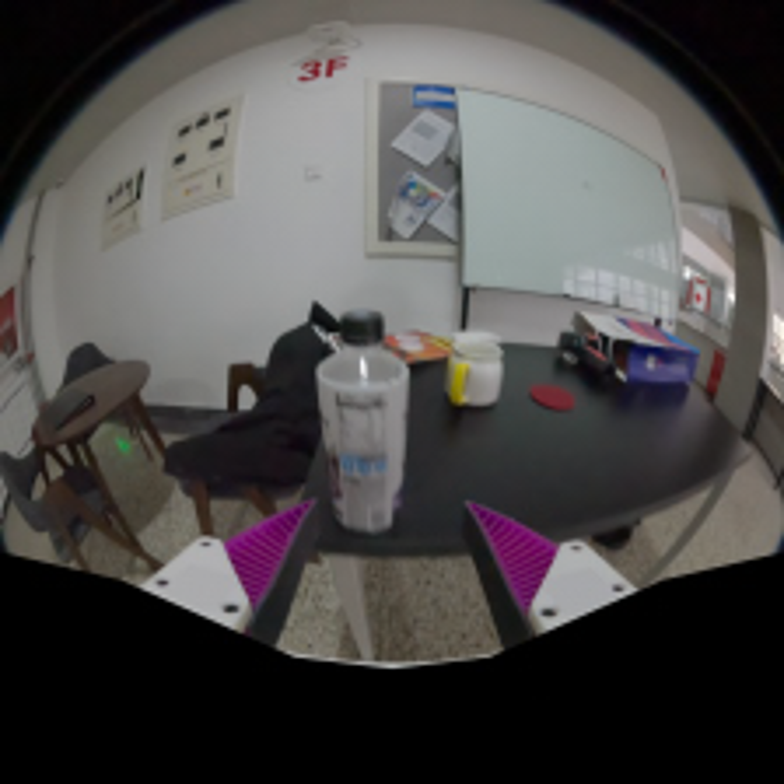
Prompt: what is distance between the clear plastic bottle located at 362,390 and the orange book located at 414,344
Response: The distance is about 54.9 cm.

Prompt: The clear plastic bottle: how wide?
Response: Roughly 5.6 cm.

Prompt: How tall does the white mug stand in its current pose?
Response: It stands 8.2 cm high.

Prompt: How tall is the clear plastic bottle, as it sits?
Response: It stands 18.5 cm high.

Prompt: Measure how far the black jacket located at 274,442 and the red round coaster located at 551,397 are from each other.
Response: About 58.6 cm.

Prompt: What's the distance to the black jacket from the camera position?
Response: The depth is 65.7 cm.

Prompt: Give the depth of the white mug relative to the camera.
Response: It's roughly 43.9 cm from the lens.

